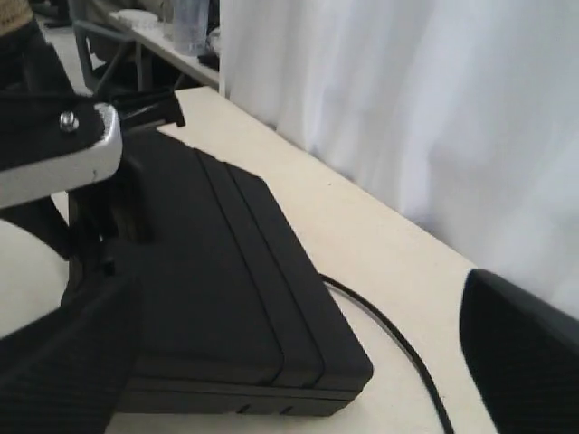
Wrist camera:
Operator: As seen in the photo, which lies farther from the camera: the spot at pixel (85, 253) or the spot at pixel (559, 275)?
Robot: the spot at pixel (559, 275)
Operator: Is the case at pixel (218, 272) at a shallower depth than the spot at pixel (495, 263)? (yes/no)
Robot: yes
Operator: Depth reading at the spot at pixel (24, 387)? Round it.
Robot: 7 centimeters
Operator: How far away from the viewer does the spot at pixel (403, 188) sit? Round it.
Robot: 60 centimeters
